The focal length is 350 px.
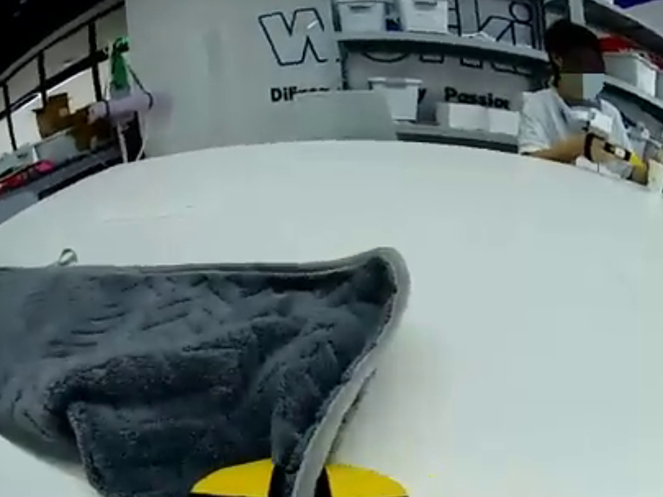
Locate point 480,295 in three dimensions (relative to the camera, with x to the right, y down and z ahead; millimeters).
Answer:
(106, 30, 227)

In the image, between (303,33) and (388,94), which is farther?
(303,33)

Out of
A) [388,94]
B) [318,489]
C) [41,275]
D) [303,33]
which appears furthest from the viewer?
[303,33]

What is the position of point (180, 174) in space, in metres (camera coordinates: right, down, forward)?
(-0.323, -0.171, 0.691)

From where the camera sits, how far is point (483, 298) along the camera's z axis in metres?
0.223

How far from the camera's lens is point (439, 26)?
1.680 m

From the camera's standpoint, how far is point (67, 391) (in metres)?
0.099

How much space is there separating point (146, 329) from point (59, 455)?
8.5cm

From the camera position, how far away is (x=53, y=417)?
0.308 ft

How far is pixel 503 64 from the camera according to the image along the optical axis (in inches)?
91.91

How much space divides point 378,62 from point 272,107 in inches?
36.51

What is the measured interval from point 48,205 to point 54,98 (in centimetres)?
230.1

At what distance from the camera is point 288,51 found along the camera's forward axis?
2.443 meters

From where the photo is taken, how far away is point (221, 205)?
17.37 inches

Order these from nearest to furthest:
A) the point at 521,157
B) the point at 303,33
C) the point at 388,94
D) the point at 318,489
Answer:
1. the point at 318,489
2. the point at 521,157
3. the point at 388,94
4. the point at 303,33

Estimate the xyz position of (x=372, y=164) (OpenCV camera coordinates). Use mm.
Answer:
(77, -157, 626)

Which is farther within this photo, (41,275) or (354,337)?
(41,275)

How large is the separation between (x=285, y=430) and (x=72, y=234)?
1.578 ft

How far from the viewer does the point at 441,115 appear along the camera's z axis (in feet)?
7.166

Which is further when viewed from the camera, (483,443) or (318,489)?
(483,443)

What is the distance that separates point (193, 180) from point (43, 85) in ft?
15.054

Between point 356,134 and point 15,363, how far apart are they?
1491 mm

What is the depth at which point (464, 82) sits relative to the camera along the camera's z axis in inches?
96.31
